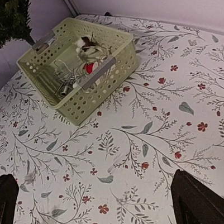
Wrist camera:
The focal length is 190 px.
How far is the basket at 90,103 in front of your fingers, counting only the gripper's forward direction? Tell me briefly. 26.1 centimetres.
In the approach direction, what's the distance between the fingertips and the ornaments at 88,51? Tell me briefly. Something like 43.3 centimetres.
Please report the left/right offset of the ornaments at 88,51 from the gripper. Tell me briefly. My estimate is 0.4 centimetres to the left.
